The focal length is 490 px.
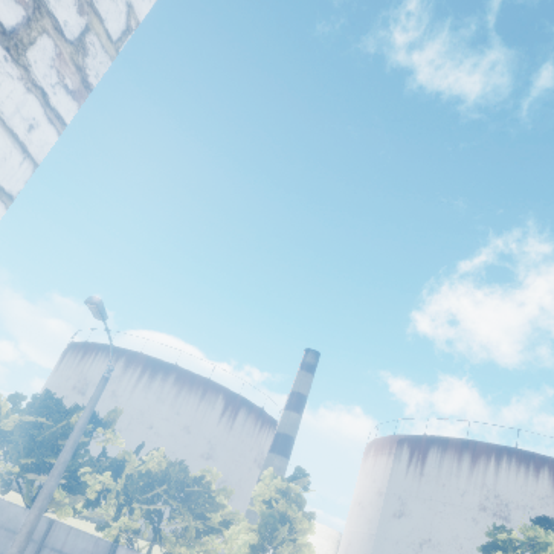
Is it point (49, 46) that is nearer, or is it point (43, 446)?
point (49, 46)

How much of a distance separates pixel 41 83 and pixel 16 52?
0.15 m

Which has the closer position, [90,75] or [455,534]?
[90,75]

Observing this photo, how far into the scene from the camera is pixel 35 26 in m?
2.14

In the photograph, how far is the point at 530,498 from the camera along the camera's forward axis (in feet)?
223

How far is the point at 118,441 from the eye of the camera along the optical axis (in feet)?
78.9

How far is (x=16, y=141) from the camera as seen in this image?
212 centimetres

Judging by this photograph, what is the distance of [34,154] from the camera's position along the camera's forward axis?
2213 mm

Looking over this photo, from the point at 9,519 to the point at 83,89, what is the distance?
852 inches

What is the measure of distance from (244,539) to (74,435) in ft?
28.0

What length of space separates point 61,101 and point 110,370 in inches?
594

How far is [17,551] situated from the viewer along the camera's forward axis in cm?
1324

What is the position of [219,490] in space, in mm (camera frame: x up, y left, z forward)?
(-11763, 3131, 25526)

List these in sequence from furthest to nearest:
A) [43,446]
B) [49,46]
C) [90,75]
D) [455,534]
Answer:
[455,534]
[43,446]
[90,75]
[49,46]

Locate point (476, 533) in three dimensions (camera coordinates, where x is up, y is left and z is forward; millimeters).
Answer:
(-37880, -29345, 67414)

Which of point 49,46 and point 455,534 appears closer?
point 49,46

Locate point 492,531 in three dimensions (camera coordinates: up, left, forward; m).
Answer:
(-12.21, -10.24, 21.85)

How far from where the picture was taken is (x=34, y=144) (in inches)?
86.8

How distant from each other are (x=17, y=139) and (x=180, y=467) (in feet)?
70.5

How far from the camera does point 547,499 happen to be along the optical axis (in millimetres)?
67449

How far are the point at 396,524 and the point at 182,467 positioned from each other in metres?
67.0

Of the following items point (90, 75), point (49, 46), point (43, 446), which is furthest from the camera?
point (43, 446)

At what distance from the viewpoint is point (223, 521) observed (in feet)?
73.2
